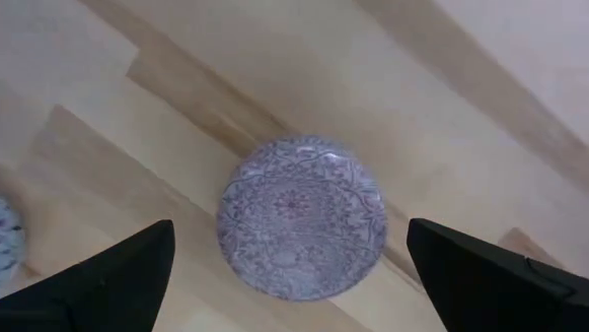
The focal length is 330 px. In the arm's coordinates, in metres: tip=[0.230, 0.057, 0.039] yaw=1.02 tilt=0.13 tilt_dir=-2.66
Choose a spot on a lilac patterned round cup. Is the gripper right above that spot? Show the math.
Lilac patterned round cup: pixel (301, 218)
Going straight down, the gripper lands at: (300, 234)
Offset right in the picture ≈ 0.000 m
Offset up in the picture ≈ 0.006 m
Picture right, in the arm's axes = (cos(yaw), sin(yaw)) = (cos(1.02), sin(1.02)) = (0.523, 0.852)
Picture up, in the arm's axes = (-sin(yaw), cos(yaw)) = (-0.852, 0.523)
Move = offset right * picture right + offset up * picture up = 0.000 * (0.523, 0.852) + 0.006 * (-0.852, 0.523) = (-0.005, 0.003) m
New position = tip + move = (0.230, 0.057) + (-0.005, 0.003) = (0.225, 0.060) m
Distance to move = sqrt((-0.005)^2 + 0.003^2) = 0.006 m
Lined up (within 0.02 m)? 0.006 < 0.02, so yes
